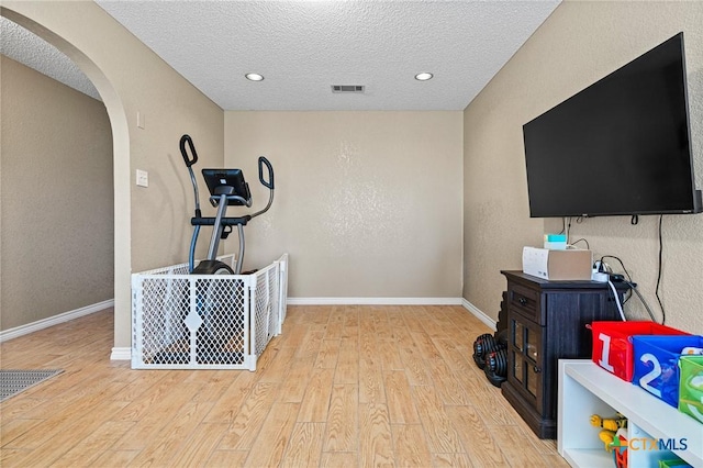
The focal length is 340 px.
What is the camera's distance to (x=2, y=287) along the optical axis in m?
2.88

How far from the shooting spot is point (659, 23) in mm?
1452

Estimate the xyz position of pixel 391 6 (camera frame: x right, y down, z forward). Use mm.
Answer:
(258, -1469, 2217)

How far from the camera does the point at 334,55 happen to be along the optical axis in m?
2.84

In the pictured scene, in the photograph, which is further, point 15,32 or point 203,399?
point 15,32

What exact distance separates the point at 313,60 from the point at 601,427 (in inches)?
120

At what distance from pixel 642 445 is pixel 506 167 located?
88.4 inches

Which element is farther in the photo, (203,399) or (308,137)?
(308,137)

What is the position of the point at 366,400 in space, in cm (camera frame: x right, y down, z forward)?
(8, 92, 191)

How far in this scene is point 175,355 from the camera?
7.93 ft

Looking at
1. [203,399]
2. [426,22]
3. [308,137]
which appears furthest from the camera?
[308,137]

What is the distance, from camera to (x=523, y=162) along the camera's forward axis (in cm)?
265

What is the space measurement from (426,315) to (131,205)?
293 cm

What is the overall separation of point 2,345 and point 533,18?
469cm

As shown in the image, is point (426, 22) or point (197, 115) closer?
point (426, 22)

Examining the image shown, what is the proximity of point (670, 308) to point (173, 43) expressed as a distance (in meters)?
3.48

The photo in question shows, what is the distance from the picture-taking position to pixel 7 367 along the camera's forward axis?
7.69 ft

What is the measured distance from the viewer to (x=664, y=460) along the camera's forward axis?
1101 millimetres

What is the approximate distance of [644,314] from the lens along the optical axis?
156 centimetres

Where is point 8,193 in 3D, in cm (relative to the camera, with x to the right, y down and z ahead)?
(-294, -34, 294)

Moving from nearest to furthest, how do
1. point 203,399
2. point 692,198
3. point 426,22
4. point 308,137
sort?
point 692,198
point 203,399
point 426,22
point 308,137

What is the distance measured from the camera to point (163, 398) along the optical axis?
195 centimetres

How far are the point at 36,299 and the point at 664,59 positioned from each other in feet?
15.2
